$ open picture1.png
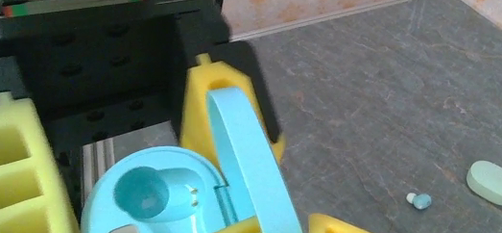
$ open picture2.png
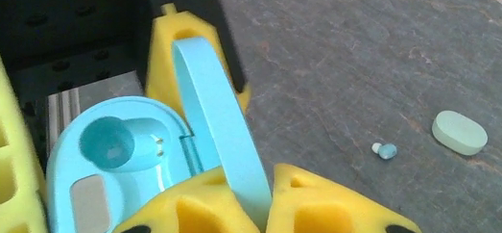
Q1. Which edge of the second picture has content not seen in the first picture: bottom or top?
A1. bottom

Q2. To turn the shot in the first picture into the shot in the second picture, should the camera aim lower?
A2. yes

